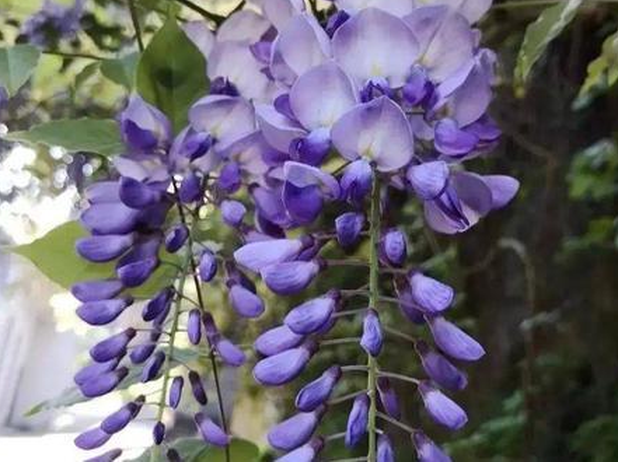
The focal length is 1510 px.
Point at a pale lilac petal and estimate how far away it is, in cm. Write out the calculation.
Pixel: (376, 48)
Edge pixels: (334, 35), (415, 59)
Apparent size = sqrt((415 - 334)**2 + (59 - 35)**2) = 84 px
Physical size ~ 2.2 cm
Depth = focal length * physical size / apparent size = 1510 * 2.2 / 84 = 39.5 cm
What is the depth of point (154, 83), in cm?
44.7
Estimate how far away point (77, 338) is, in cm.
68.2
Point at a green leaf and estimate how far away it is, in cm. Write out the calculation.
Pixel: (74, 135)
Edge pixels: (9, 133), (119, 137)
Apparent size = sqrt((119 - 9)**2 + (137 - 133)**2) = 110 px
Physical size ~ 3.3 cm
Depth = focal length * physical size / apparent size = 1510 * 3.3 / 110 = 45.3 cm
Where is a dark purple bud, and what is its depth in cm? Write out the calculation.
Pixel: (266, 252)
Edge pixels: (236, 259), (301, 245)
Apparent size = sqrt((301 - 236)**2 + (259 - 245)**2) = 66 px
Physical size ~ 1.7 cm
Depth = focal length * physical size / apparent size = 1510 * 1.7 / 66 = 38.9 cm
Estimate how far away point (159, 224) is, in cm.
42.8
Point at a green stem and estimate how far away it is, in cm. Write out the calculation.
Pixel: (374, 307)
Edge pixels: (372, 461), (374, 175)
Apparent size = sqrt((374 - 372)**2 + (461 - 175)**2) = 286 px
Physical size ~ 7.3 cm
Depth = focal length * physical size / apparent size = 1510 * 7.3 / 286 = 38.5 cm
